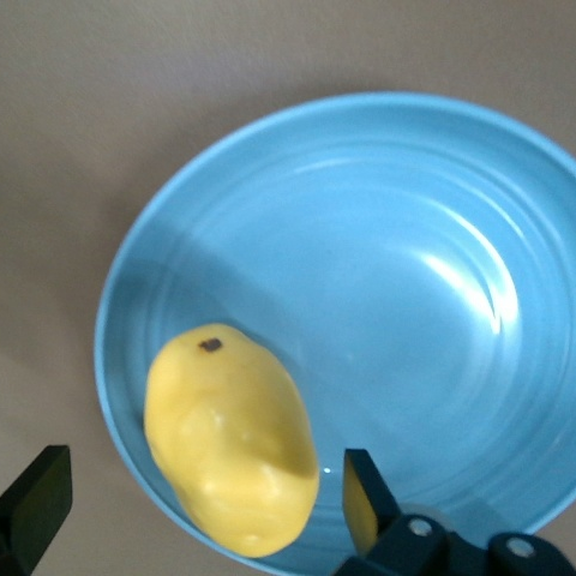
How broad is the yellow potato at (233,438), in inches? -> 2 inches
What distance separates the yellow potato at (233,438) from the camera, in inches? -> 6 inches
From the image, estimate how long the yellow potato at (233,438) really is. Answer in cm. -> 8 centimeters
